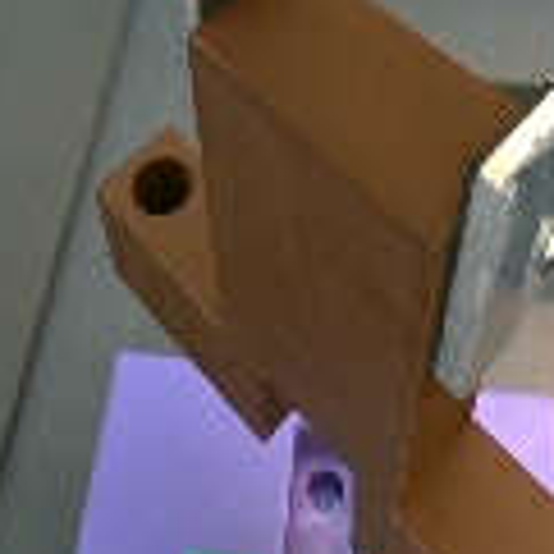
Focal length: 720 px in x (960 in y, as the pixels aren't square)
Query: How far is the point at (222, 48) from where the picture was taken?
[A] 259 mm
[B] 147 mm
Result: B
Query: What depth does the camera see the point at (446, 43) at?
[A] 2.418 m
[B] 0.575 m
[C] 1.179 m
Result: B
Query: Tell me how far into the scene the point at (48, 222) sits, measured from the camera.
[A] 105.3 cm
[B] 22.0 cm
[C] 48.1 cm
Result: C
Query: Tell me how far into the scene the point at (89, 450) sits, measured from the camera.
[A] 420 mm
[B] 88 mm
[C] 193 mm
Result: A
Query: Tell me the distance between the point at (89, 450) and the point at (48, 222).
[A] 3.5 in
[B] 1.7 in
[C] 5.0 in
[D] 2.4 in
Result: C
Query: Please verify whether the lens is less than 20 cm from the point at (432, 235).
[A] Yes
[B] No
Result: A
